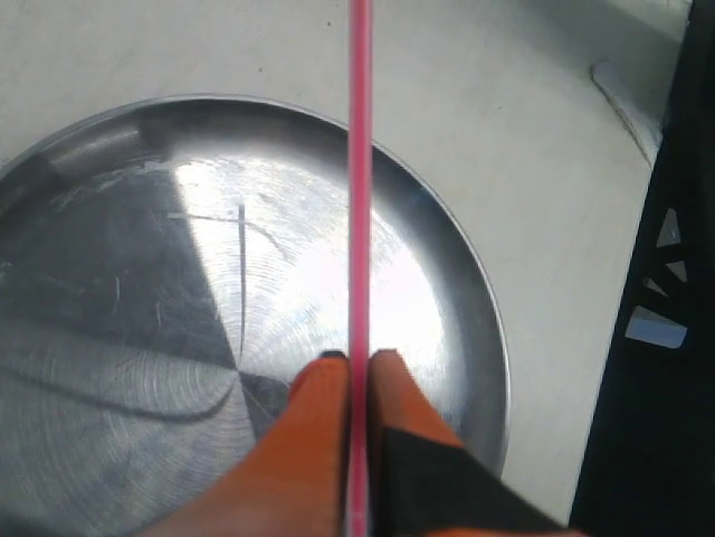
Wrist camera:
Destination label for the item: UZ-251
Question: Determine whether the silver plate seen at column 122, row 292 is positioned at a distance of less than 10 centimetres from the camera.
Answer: nope

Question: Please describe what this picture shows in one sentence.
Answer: A thin pink rod is held between blurred orange gripper fingers above a shiny silver plate on a pale surface, with a black object along the right side.

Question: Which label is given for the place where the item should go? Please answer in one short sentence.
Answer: The item should go to the place labelled UZ-251.

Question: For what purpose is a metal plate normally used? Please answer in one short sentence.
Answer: It is normally used for holding or serving food.

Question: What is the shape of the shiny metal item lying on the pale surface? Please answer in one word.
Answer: Round

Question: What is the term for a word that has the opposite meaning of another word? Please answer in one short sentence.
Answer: Such a word is called an antonym.

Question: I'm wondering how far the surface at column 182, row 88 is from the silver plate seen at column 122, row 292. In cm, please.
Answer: about 10.6 centimetres

